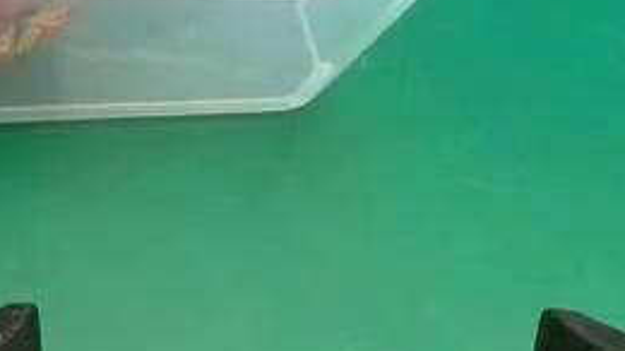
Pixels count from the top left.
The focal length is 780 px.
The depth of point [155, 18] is 17 centimetres.
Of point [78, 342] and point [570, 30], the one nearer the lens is point [78, 342].
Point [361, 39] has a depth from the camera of 22 centimetres.
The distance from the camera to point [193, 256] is 20 centimetres.
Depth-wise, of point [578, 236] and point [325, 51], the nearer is point [325, 51].
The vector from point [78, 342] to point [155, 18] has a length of 8 centimetres.
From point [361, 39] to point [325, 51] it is 1 centimetre.
